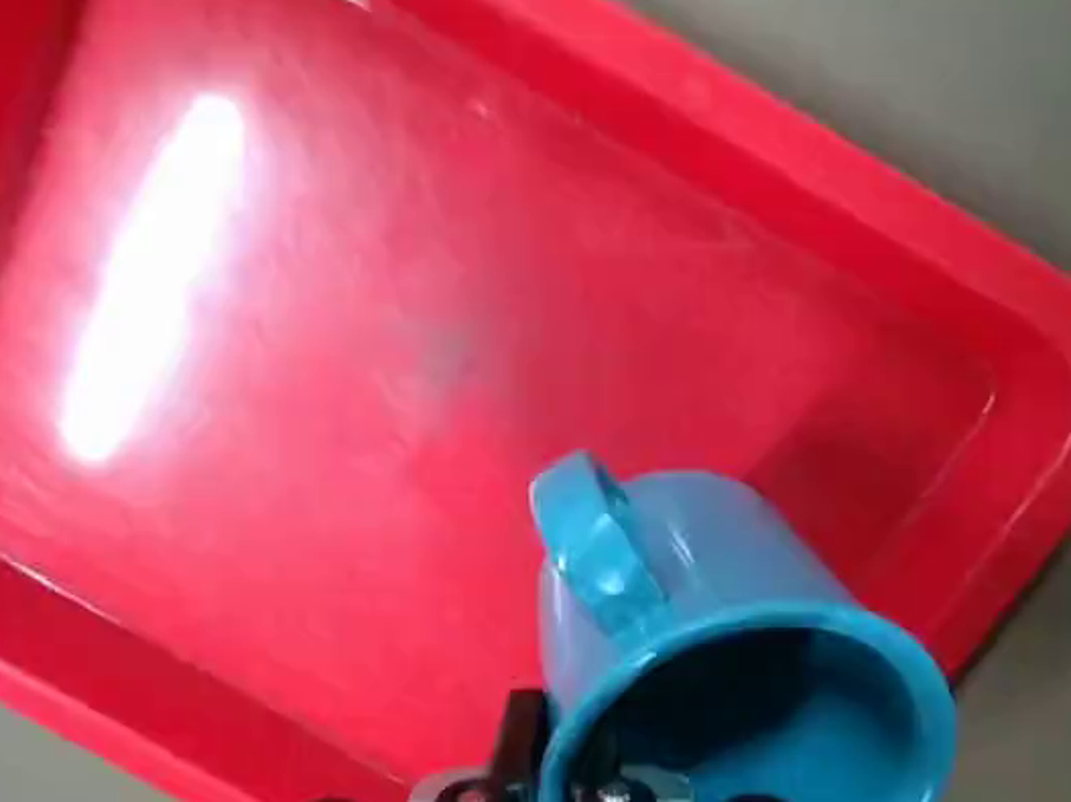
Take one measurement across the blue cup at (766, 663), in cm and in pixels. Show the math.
Real span ≈ 6.7 cm
Endpoints: (543, 669), (931, 659)
Apparent span = √((931 − 543)² + (669 − 659)²) = 388 px
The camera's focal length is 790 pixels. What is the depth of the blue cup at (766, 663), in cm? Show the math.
Depth = focal length × real span ÷ apparent span = 790 × 6.7 ÷ 388 = 13.6 cm
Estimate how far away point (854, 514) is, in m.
0.234
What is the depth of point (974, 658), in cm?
24.2
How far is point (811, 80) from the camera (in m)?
0.208
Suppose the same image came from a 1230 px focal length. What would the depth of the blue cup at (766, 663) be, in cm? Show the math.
Depth = focal length × real span ÷ apparent span = 1230 × 6.7 ÷ 388 = 21.2 cm
